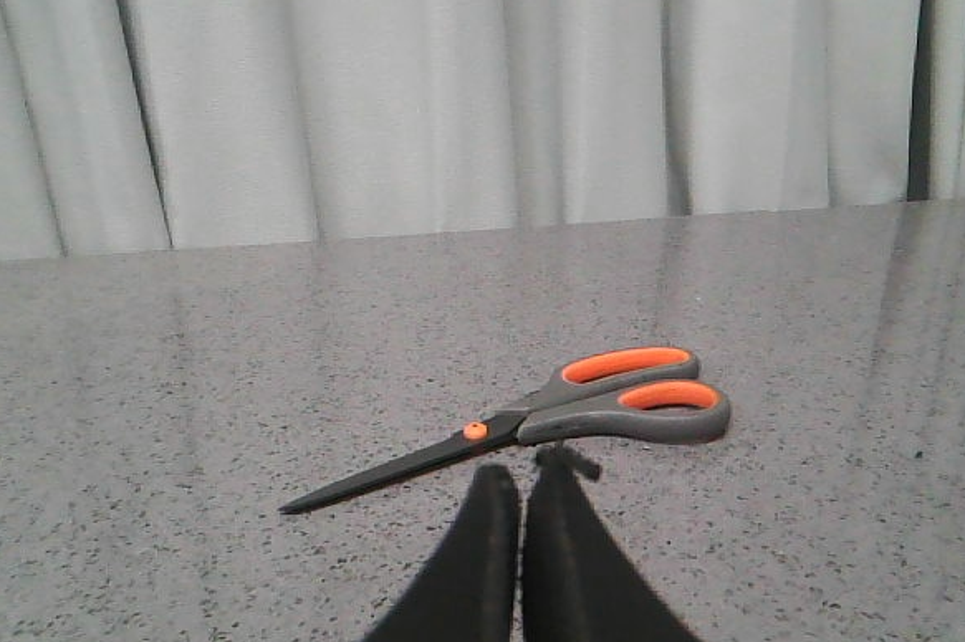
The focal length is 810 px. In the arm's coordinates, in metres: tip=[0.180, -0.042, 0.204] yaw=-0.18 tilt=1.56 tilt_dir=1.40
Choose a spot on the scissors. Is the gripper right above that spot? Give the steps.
Scissors: at (556, 421)
Going straight down, the gripper lands: below the image
Error right in the image ≈ 0.015 m
Error up in the image ≈ 0.201 m
Image right, in the arm's axes = (cos(yaw), sin(yaw)) = (cos(-0.18), sin(-0.18)) = (0.984, -0.179)
Image up, in the arm's axes = (-sin(yaw), cos(yaw)) = (0.179, 0.984)
Move = error right × image right + error up × image up = 0.015 × (0.984, -0.179) + 0.201 × (0.179, 0.984) = (0.051, 0.195) m
New position = tip + move = (0.180, -0.042) + (0.051, 0.195) = (0.231, 0.153) m
Length of the move = √(0.051² + 0.195²) = 0.202 m
Lined up (within 0.02 m)? 0.202 ≥ 0.02, so no
